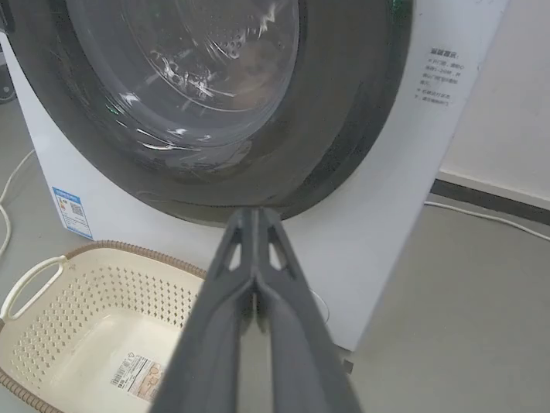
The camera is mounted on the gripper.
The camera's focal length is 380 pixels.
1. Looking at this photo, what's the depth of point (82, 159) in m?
approx. 0.584 m
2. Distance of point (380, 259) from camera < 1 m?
yes
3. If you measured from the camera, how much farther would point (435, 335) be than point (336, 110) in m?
approx. 0.357 m
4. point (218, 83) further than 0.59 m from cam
no
